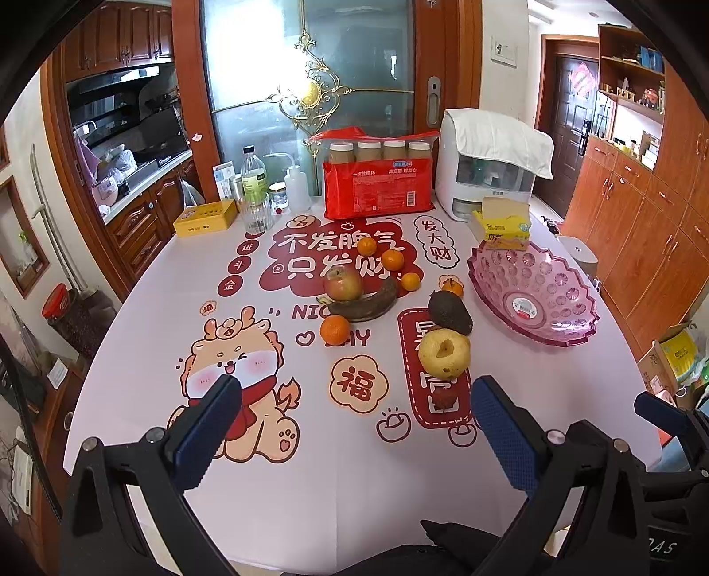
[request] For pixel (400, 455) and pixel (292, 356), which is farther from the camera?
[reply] Pixel (292, 356)
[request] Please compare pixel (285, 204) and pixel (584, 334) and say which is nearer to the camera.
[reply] Pixel (584, 334)
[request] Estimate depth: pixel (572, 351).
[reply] 37.4cm
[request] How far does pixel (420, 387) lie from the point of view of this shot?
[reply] 36.0cm
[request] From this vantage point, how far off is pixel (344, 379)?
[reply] 37.5cm
